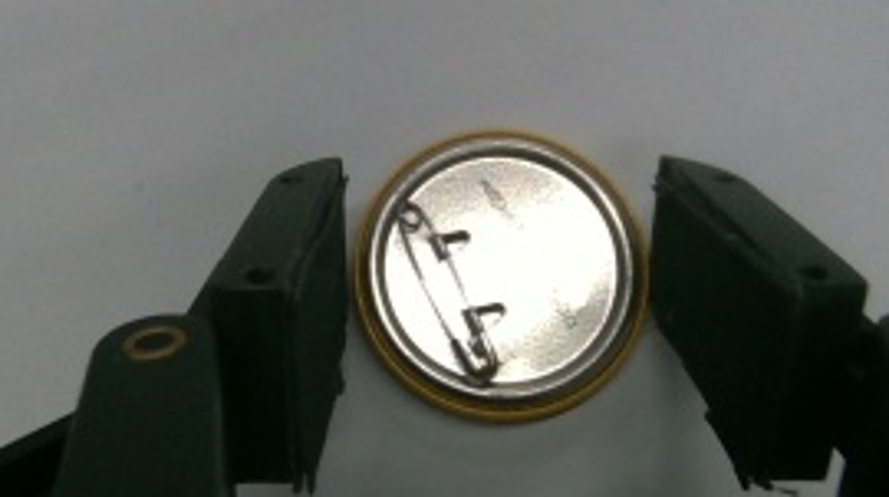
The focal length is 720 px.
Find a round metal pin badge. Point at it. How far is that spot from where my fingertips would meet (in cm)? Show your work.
Where the fingertips would meet: pixel (486, 222), depth ≈ 11.4 cm
Round metal pin badge: pixel (498, 248), depth ≈ 10.9 cm
Ahead = object depth − fingertip depth = 10.9 − 11.4 = -0.5 cm
Right of the fingertips ≈ 0.2 cm
Down from the fingertips ≈ 0.4 cm
Straight-line distance = √(ahead² + right² + down²) = √((-0.5)² + 0.2² + 0.4²) = 0.7 cm
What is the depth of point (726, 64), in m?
0.124
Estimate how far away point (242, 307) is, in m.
0.068
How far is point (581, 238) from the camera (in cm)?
10.9
